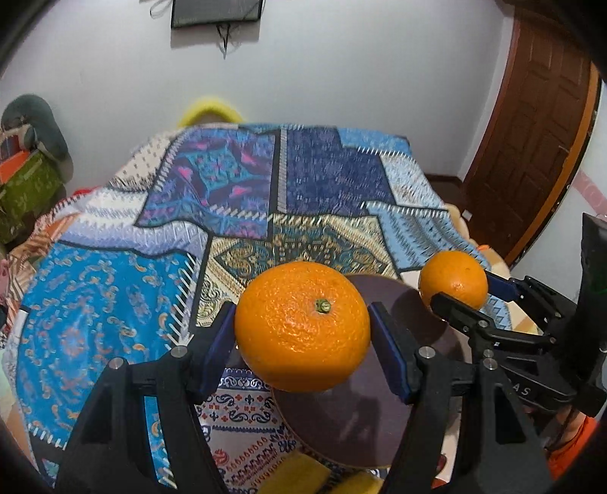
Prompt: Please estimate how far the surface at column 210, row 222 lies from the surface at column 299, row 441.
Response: 258 mm

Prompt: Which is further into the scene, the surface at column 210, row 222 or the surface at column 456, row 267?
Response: the surface at column 210, row 222

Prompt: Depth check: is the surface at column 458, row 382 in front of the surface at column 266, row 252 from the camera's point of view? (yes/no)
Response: yes

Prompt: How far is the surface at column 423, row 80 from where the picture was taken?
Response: 1071 mm

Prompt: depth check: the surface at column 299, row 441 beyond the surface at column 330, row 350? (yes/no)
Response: yes

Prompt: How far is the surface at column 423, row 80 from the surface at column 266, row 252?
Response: 1551 mm

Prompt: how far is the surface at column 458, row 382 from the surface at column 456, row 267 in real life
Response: 121 mm

